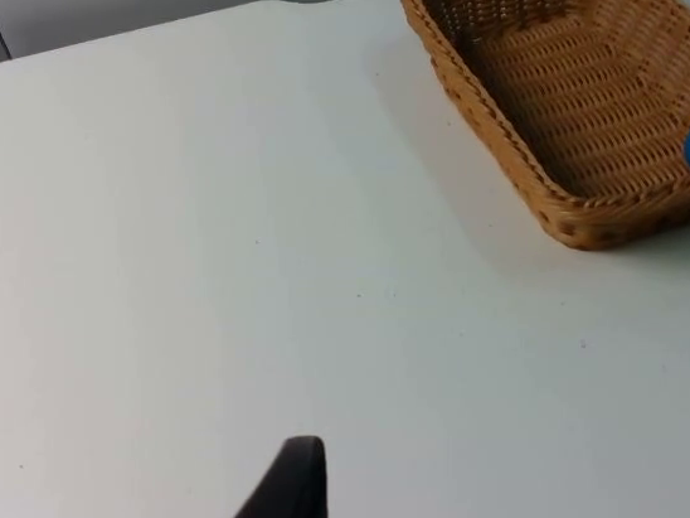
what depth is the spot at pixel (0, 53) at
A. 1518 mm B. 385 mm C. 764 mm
C.
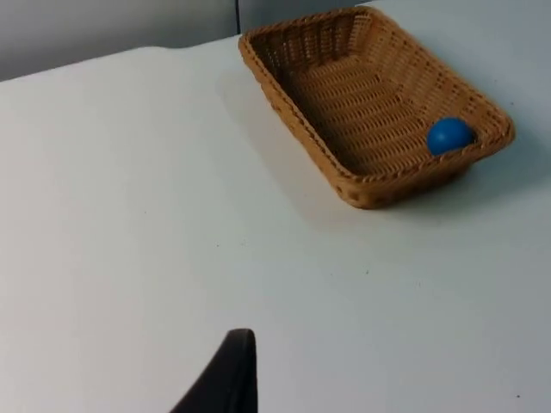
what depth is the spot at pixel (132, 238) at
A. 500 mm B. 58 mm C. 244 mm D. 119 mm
A.
